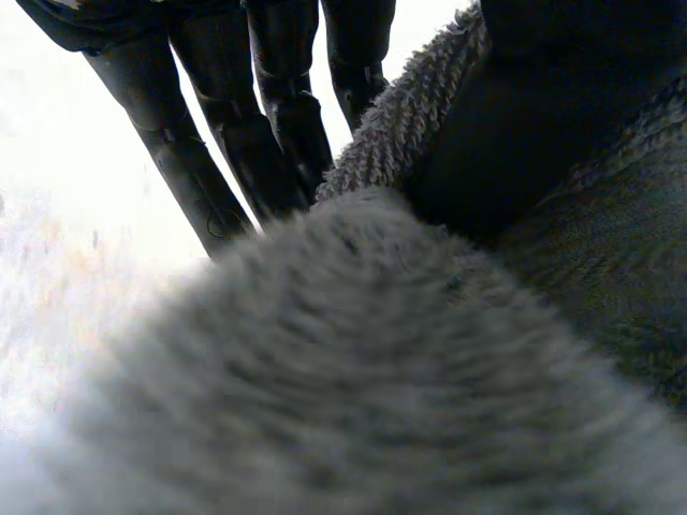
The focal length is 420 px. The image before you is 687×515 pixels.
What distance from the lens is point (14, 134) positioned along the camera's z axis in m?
0.615

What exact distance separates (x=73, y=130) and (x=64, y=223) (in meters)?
0.158

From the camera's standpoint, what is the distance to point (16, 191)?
585 mm

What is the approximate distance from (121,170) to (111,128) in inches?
3.12

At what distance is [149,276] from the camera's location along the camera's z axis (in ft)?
1.841

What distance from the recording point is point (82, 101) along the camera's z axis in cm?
65.1

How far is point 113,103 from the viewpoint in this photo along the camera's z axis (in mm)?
656

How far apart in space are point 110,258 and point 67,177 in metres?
0.148

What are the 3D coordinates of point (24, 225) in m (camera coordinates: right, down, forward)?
(-0.437, -0.048, 0.569)

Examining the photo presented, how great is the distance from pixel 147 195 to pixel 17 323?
0.750 feet

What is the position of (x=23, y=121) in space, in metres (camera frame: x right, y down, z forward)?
(-0.481, -0.209, 0.625)

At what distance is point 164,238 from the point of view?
1.912 feet

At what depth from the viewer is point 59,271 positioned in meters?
0.552

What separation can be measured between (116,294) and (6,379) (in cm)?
15.2

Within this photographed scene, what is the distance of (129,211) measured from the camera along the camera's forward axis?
1.942 ft

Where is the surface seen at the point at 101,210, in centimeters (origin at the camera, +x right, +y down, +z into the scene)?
(-34.2, -7.1, 58.9)

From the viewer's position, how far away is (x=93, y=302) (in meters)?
0.542
